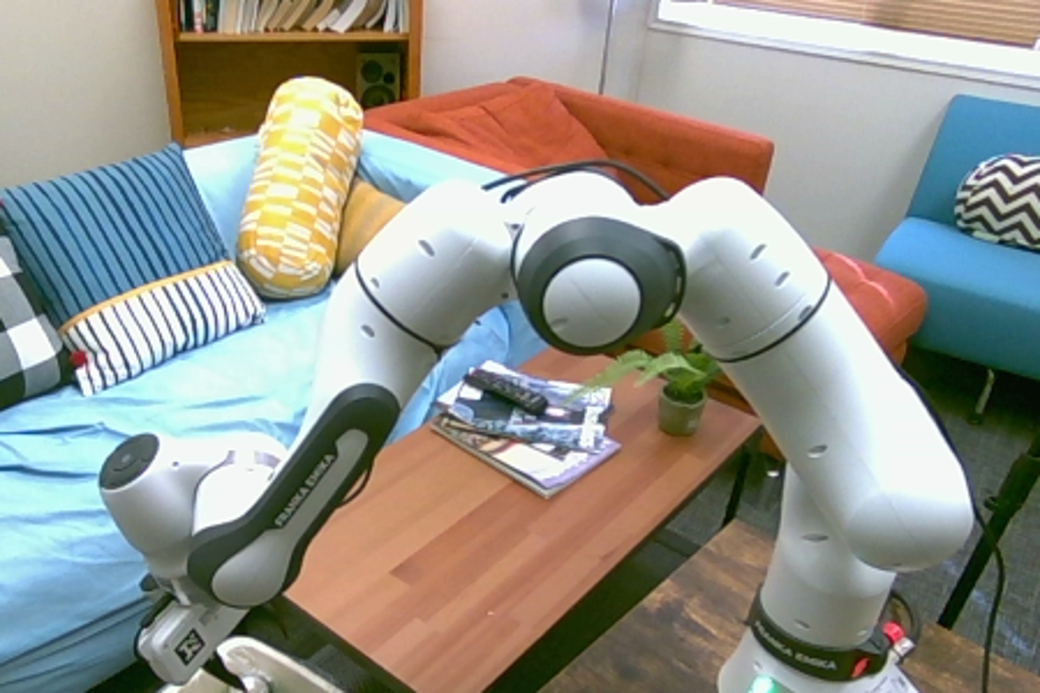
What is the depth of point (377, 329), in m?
0.750
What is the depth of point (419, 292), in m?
0.729
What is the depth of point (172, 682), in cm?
95.3
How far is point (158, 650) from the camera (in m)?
0.927
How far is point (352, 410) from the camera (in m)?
0.750
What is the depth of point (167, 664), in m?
0.941
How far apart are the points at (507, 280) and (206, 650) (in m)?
0.516
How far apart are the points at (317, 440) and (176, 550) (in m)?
0.226
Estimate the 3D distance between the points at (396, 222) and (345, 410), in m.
0.157
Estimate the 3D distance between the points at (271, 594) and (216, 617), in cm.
18.4
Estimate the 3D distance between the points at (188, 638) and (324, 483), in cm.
29.4
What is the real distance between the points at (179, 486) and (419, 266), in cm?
31.8
